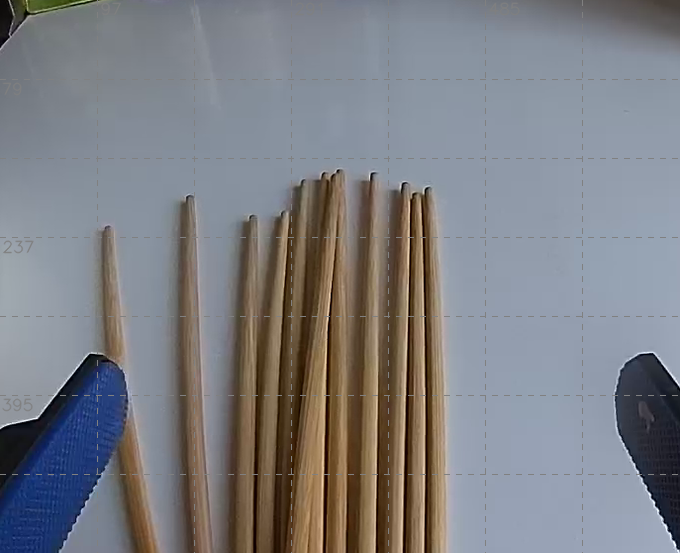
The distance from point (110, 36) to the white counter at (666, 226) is four hundred forty-one millimetres.
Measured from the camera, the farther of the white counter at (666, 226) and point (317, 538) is the white counter at (666, 226).
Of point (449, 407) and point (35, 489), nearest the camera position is point (35, 489).
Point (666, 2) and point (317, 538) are four hundred ninety-six millimetres apart.
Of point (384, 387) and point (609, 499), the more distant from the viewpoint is point (384, 387).
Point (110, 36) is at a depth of four hundred fifty-nine millimetres.
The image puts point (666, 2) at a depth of four hundred thirty-four millimetres.
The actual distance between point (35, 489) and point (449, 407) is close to one hundred seventy-three millimetres.
